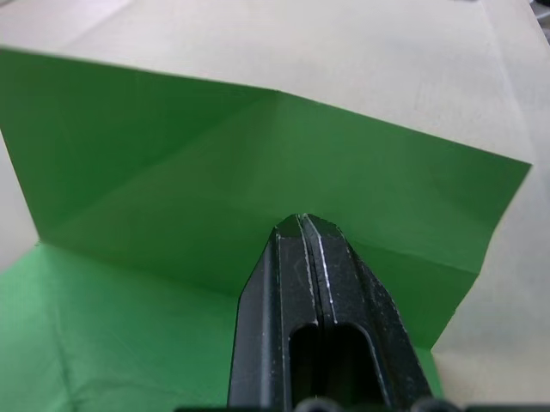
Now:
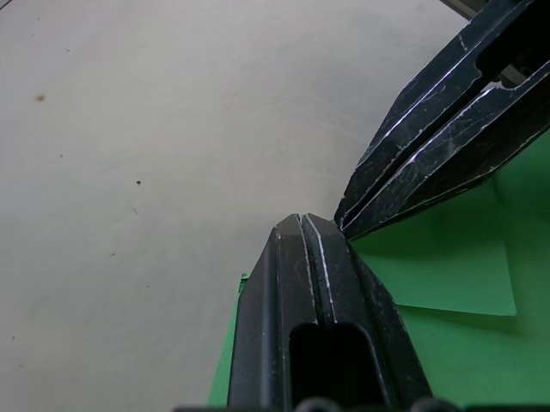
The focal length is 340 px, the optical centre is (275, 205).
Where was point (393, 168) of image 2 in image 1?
moved
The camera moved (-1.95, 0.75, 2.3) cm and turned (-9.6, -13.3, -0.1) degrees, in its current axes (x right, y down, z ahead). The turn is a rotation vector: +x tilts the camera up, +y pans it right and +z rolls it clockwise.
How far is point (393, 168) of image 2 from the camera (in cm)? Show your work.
In image 1: it moved, so can't triangulate
Estimated depth ≈ 8.7 cm
